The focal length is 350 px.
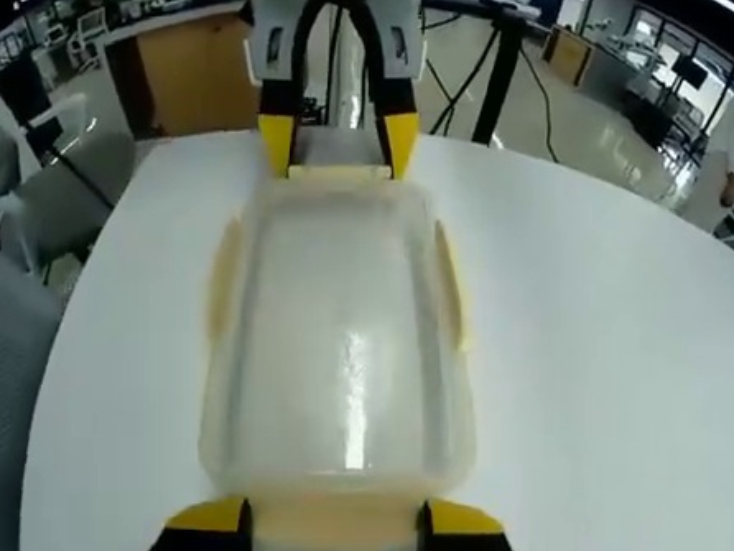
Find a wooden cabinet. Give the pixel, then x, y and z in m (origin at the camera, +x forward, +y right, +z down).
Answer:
[191, 76], at (1.367, -0.817, -1.044)

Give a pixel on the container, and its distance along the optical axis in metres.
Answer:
(338, 347), 0.144 metres

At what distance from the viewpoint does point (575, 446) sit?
15.6cm

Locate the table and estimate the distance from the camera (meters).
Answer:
(627, 372), 0.190 meters

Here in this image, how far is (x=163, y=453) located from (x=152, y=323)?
3.05 inches

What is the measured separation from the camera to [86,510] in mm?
102

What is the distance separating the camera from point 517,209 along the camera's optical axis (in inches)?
10.62

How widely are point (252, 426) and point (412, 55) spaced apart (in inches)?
8.49

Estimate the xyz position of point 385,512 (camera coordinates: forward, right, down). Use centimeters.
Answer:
(9.8, 0.8, 8.0)

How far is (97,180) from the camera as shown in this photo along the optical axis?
0.772 meters

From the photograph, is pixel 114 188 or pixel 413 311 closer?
pixel 413 311

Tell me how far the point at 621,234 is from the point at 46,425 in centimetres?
49.6

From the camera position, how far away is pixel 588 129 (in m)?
2.466

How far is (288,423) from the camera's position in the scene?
0.123 metres

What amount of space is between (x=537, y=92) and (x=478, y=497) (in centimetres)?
363.9

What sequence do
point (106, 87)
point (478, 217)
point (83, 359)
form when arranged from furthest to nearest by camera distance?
point (106, 87), point (478, 217), point (83, 359)

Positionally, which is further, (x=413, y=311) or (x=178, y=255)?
(x=178, y=255)

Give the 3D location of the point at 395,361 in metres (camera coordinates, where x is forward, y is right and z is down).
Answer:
(0.144, 0.013, 0.036)

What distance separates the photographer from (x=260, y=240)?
176 mm

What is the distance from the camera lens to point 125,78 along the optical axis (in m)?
1.265
